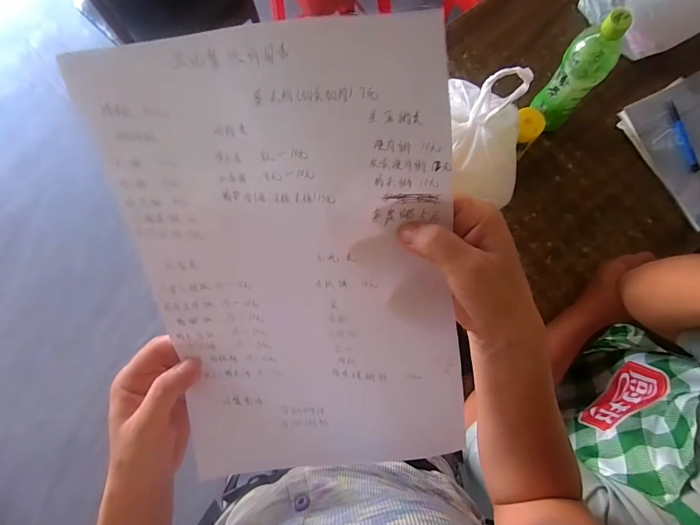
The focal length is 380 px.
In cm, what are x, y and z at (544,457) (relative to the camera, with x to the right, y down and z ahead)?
(15.8, 15.9, 28.9)

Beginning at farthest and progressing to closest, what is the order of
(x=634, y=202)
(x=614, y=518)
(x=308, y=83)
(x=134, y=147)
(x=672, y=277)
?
(x=634, y=202), (x=672, y=277), (x=614, y=518), (x=134, y=147), (x=308, y=83)

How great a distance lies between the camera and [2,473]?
4.284ft

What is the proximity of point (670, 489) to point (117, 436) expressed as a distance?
0.500 metres

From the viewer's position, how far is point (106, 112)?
231 millimetres

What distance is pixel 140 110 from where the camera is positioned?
231 mm

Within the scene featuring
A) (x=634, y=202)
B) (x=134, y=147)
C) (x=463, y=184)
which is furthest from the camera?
(x=634, y=202)

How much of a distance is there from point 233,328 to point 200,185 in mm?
100

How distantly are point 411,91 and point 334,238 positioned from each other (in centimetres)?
9.2

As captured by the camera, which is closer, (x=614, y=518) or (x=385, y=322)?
(x=385, y=322)

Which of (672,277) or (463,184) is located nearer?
(672,277)

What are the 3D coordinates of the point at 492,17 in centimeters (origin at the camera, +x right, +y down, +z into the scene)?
(27.4, -46.4, 73.4)

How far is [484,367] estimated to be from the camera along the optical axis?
274mm

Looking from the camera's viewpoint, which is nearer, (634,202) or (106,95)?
(106,95)

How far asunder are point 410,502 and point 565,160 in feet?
2.089

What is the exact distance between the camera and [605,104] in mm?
676

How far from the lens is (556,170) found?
657 mm

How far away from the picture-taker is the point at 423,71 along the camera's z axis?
20.9 centimetres

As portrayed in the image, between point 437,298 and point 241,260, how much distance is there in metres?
0.132

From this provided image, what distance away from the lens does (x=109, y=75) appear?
8.83 inches

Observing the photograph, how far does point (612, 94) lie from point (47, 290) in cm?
182.7

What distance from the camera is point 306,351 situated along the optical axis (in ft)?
0.879

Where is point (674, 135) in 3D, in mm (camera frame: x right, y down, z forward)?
(574, -223, 643)
